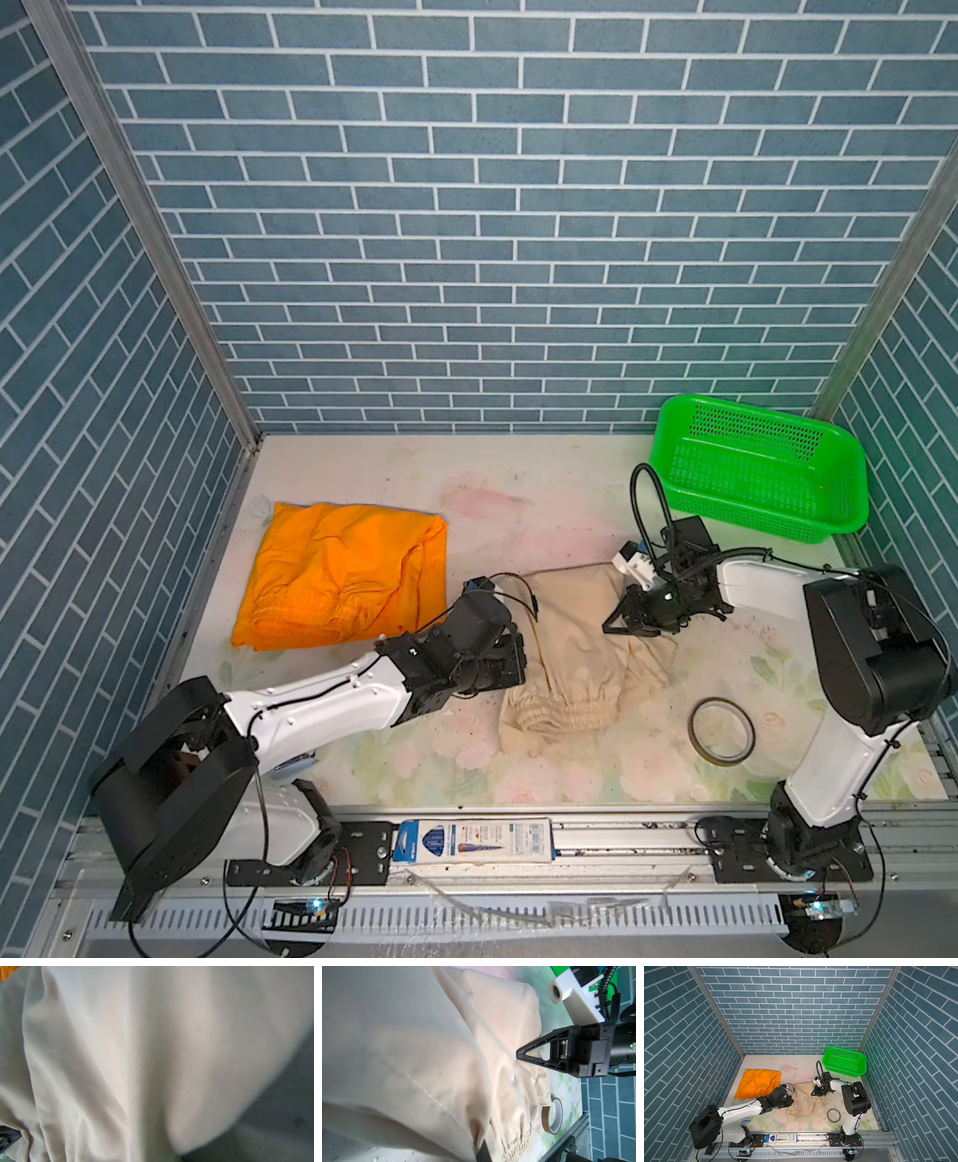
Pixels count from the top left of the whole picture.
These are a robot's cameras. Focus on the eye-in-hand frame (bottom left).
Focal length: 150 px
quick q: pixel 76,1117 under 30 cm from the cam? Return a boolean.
true
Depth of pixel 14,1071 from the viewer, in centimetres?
about 12.6 cm
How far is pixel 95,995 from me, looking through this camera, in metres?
about 0.068 m
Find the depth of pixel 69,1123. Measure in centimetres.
about 12.7 cm
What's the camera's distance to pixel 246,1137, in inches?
about 3.1 in
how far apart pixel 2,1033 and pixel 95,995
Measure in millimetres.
about 117 mm
